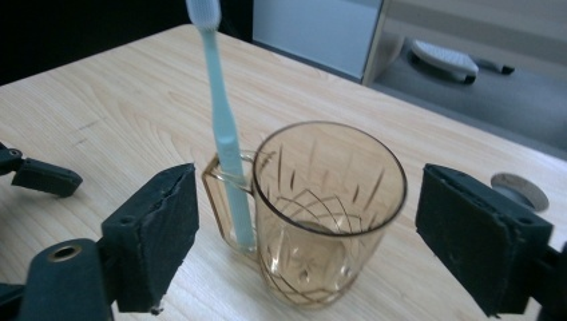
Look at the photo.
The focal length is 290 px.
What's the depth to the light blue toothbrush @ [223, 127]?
About 150 mm from the camera.
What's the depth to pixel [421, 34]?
About 1268 mm from the camera.
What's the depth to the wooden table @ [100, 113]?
About 330 mm from the camera.
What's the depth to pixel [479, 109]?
About 1491 mm from the camera.
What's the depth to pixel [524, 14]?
About 1037 mm from the camera.
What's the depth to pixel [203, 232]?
About 230 mm from the camera.
